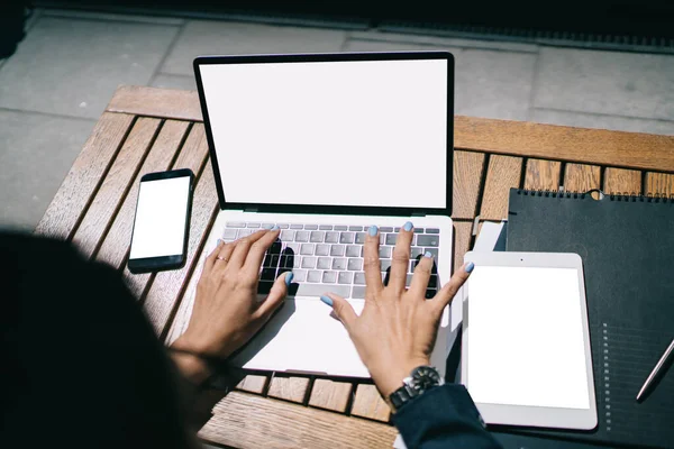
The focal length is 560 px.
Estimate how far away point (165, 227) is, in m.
1.18
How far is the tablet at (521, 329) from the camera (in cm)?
87.2
